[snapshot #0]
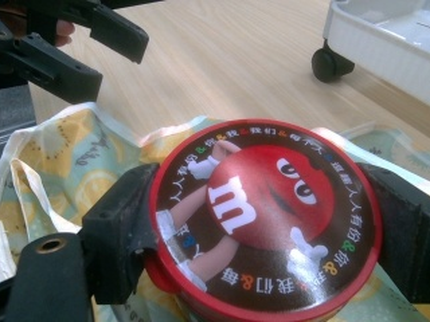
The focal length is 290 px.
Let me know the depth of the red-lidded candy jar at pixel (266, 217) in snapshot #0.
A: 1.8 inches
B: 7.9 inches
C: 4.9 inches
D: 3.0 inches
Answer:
D
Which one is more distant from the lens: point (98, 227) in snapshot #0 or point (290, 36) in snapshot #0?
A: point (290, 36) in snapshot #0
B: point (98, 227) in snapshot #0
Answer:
A
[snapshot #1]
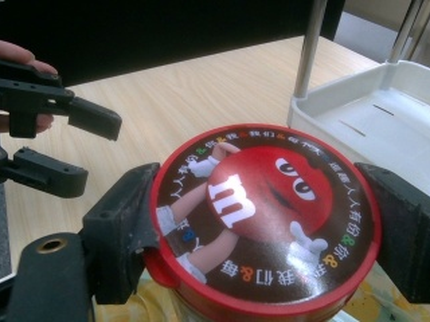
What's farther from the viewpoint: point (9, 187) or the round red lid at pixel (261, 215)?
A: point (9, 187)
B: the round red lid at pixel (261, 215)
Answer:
A
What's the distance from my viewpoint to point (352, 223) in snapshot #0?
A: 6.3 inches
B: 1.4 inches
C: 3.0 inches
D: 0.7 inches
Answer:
C
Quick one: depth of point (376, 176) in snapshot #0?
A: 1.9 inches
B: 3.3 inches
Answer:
B
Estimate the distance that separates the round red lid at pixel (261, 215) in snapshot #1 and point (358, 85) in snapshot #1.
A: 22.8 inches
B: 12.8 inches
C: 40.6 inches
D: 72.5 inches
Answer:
B
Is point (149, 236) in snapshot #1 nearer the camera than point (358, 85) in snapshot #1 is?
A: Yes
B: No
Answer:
A
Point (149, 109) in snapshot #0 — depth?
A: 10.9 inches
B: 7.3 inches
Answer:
A
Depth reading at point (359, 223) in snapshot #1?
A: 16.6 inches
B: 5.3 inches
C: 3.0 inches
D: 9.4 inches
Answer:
C
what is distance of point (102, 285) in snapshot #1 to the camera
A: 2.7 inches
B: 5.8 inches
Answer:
A
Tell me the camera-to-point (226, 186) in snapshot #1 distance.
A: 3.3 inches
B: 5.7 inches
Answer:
A
